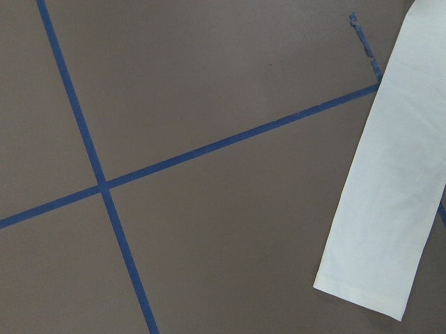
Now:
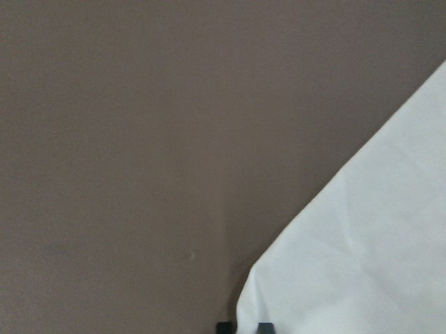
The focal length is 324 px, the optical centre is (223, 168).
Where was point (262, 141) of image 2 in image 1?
[310, 195]
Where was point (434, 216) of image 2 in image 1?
[383, 196]
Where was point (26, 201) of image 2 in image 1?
[243, 248]
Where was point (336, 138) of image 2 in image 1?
[335, 183]
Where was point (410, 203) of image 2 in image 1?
[372, 195]
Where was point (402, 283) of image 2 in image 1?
[384, 225]
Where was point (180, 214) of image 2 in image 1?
[294, 232]
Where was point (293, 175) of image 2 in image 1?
[326, 202]
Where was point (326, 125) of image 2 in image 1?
[329, 180]
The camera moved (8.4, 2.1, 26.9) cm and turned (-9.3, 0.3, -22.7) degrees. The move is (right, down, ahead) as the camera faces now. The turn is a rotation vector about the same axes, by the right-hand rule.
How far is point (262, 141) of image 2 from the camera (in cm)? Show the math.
In image 1: (310, 195)
Lens distortion: small
Corrected for the turn = (310, 195) rotated by (9.3, -0.3, 22.7) degrees = (301, 175)
Parallax in x = 301 - 262 = 39 px
Pixels from centre = 301 - 223 = 78 px
Depth = (focal length × move right - pixels from centre × move ahead) / parallax = (324 × 8.4 - 78 × 26.9) / 39 = (2721.6 - 2098.2) / 39 = 623.4 / 39 = 16.0 cm
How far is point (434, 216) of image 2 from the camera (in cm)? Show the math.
In image 1: (383, 196)
Lens distortion: small
Corrected for the turn = (383, 196) rotated by (9.3, -0.3, 22.7) degrees = (366, 203)
Parallax in x = 366 - 434 = -68 px
Pixels from centre = 366 - 223 = 143 px
Depth = (focal length × move right - pixels from centre × move ahead) / parallax = (324 × 8.4 - 143 × 26.9) / (-68) = (2721.6 - 3846.7) / (-68) = -1125.1 / (-68) = 16.5 cm
